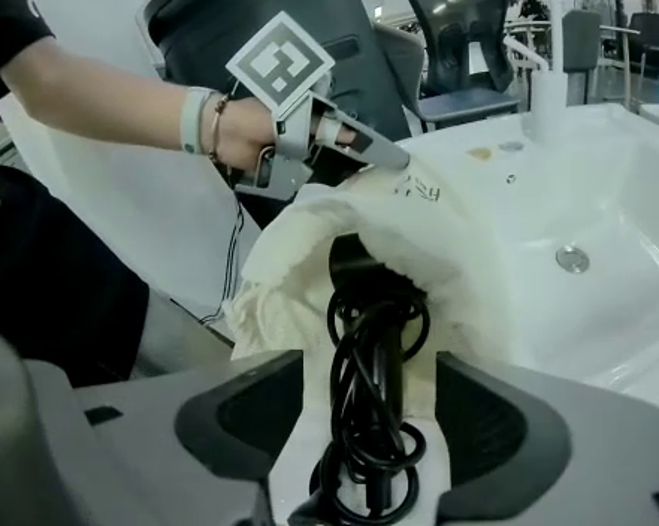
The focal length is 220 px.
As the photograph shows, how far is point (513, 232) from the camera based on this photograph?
0.301 metres

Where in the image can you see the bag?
(298, 238)

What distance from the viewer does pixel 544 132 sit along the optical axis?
20.6cm

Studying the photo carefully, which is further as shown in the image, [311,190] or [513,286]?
[311,190]

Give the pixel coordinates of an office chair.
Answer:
(455,5)

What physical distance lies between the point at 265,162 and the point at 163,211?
320mm

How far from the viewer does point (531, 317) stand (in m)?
0.247

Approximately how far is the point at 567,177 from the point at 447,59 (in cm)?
103.3

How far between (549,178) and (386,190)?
0.956ft

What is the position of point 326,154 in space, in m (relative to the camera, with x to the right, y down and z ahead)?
(-0.006, -0.115, 0.226)

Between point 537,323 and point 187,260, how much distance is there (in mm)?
660

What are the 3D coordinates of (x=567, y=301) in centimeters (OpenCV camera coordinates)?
(34.9, 6.8, 22.5)

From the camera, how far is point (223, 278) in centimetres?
53.8

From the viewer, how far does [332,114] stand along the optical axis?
0.173 meters

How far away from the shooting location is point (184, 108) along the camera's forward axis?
0.165 m

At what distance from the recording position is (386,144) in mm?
196

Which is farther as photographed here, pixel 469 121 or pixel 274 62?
pixel 469 121

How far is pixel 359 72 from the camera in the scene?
1.425 feet

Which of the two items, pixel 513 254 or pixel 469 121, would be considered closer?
pixel 513 254
